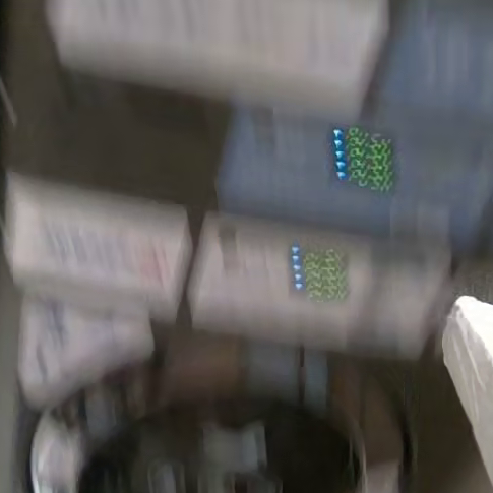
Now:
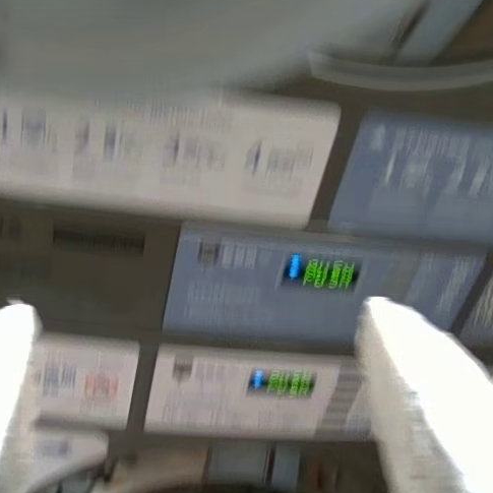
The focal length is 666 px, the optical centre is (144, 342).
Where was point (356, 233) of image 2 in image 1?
[398, 113]
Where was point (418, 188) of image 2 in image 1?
[457, 70]
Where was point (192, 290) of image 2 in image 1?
[244, 161]
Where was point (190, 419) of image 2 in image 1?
[230, 305]
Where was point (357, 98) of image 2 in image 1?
out of view
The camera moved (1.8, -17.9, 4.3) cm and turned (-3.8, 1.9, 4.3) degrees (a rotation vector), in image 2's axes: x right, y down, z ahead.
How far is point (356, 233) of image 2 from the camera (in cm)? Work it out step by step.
In image 1: (398, 113)
Lens distortion: small
With the camera's turn undone = (398, 113) rotated by (3.8, -1.9, -4.3) degrees = (360, 47)
Shift in y = 47 - 233 = -186 px
Pixels from centre = 47 - 342 = -295 px
Depth = (focal length * move down - pixels from centre * move ahead) / shift = (666 * (-17.9) - (-295) * 4.3) / (-186) = (-11921.4 - (-1268.5)) / (-186) = -10652.9 / (-186) = 57.3 cm
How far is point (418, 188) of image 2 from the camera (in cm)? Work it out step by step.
In image 1: (457, 70)
Lens distortion: small
With the camera's turn undone = (457, 70) rotated by (3.8, -1.9, -4.3) degrees = (417, -1)
Shift in y = -1 - 188 = -189 px
Pixels from centre = -1 - 342 = -343 px
Depth = (focal length * move down - pixels from centre * move ahead) / shift = (666 * (-17.9) - (-343) * 4.3) / (-189) = (-11921.4 - (-1474.9)) / (-189) = -10446.5 / (-189) = 55.3 cm
